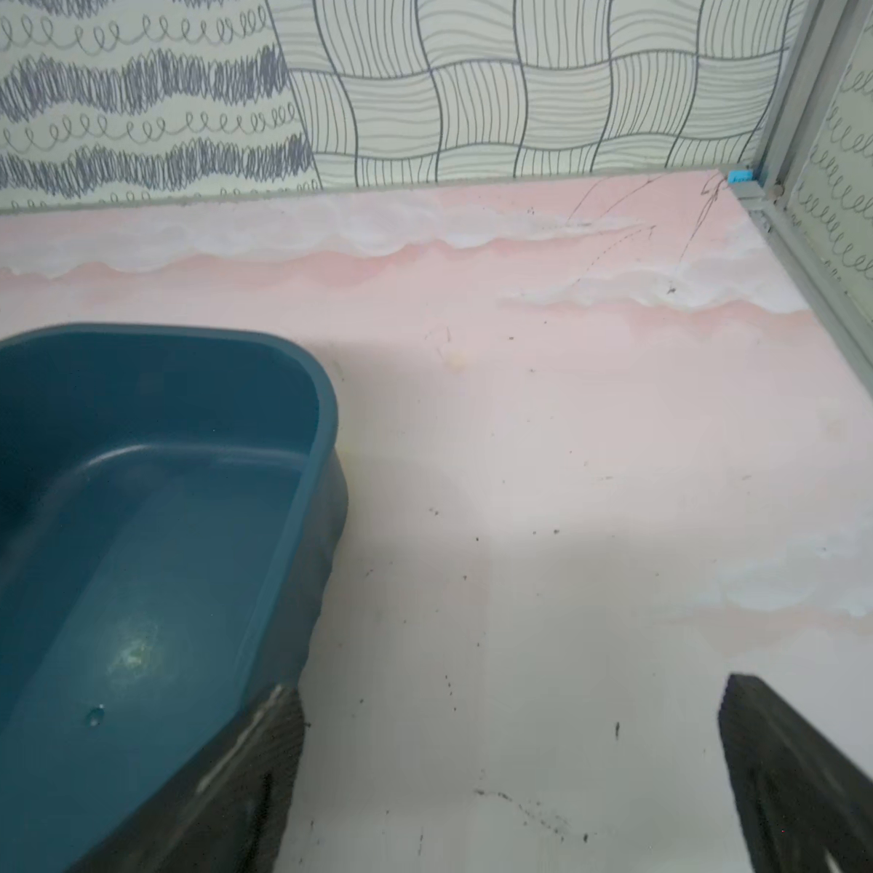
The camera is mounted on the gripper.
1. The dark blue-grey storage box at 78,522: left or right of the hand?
Left
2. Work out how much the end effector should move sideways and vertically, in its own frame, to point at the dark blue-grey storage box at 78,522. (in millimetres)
Left 200 millimetres; down 50 millimetres
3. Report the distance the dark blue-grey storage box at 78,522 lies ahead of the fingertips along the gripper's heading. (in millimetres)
121 millimetres
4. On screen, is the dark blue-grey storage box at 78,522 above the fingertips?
Yes
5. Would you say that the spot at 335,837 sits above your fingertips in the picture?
No
